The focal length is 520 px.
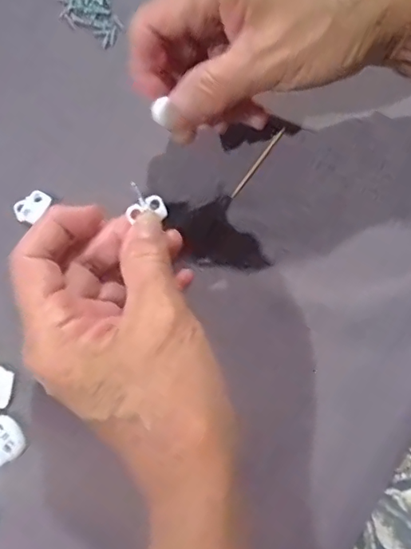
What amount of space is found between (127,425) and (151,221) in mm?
91

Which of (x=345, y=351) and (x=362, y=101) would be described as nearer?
(x=345, y=351)

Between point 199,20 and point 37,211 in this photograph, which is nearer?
point 199,20

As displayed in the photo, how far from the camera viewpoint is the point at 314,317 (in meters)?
0.28

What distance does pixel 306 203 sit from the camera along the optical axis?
0.30 metres

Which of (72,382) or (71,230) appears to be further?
(71,230)

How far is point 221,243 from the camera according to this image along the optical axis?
0.943ft

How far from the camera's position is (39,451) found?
0.26 meters

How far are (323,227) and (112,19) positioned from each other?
0.630 feet

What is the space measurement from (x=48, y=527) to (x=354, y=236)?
219 millimetres

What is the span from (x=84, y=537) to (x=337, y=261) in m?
0.19

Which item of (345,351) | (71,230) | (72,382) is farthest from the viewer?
(345,351)

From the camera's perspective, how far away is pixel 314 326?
275mm

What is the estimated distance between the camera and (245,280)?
282mm

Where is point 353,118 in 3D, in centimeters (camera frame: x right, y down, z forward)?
(9.0, -9.5, 30.7)

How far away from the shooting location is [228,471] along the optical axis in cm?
19.1

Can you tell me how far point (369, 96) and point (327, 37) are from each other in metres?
0.10

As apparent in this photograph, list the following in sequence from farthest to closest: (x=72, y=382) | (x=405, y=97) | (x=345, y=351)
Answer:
(x=405, y=97) → (x=345, y=351) → (x=72, y=382)

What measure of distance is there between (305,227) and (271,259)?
0.092 feet

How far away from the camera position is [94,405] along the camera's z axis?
19.3cm

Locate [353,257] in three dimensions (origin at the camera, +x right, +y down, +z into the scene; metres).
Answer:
(0.083, -0.010, 0.288)

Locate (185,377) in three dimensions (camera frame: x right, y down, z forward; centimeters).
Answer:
(-0.7, 3.8, 19.3)

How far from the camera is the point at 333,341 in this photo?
272 millimetres
